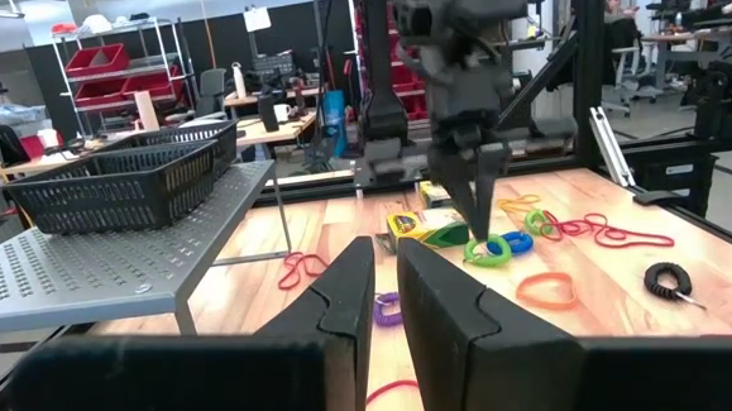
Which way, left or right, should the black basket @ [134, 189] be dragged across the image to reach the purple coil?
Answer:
right
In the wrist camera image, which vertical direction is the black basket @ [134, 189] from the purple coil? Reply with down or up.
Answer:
up
